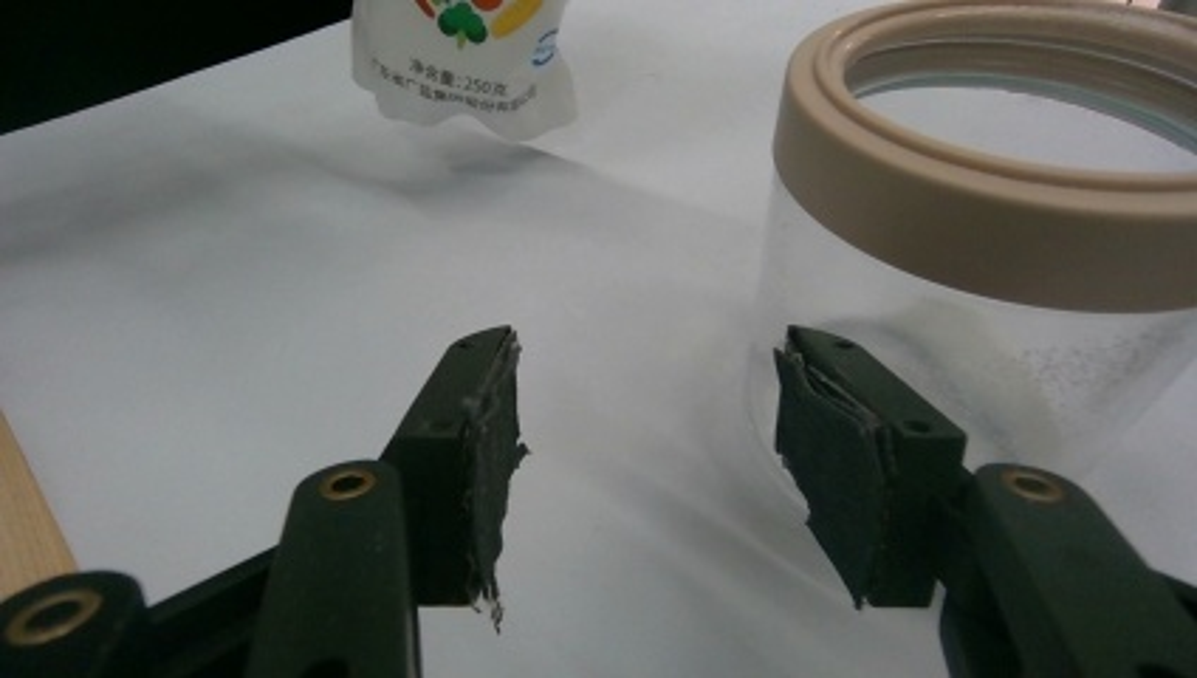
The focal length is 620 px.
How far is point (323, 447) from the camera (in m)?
0.17
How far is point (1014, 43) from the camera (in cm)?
12.4
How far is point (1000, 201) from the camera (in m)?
0.08
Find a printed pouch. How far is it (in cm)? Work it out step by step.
Location: (455, 57)
Edge pixels: (354, 70), (566, 70)
Apparent size = 566 − 354 = 212 px
Actual size ≈ 8.2 cm
Depth = focal length × actual size ÷ apparent size = 620 × 8.2 ÷ 212 = 24.0 cm
